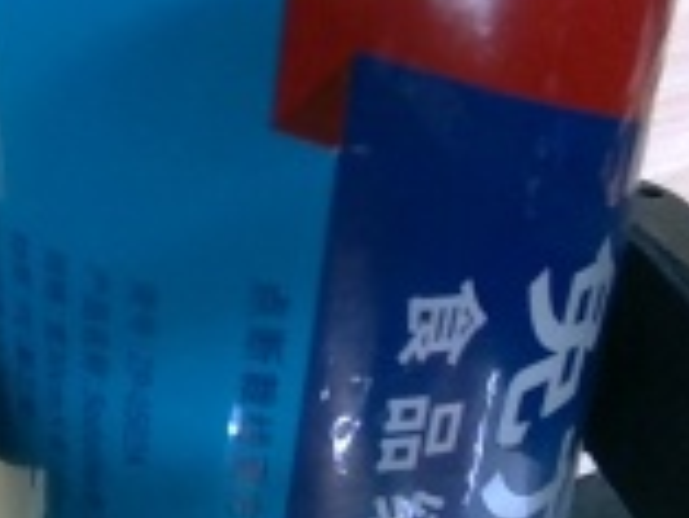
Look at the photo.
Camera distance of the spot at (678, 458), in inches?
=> 3 inches.
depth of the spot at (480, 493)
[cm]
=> 8 centimeters.
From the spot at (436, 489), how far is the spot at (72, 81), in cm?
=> 4 centimeters.
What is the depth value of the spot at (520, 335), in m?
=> 0.07 meters.
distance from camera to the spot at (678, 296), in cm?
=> 8 centimeters.
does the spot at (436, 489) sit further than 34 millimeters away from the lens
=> Yes.
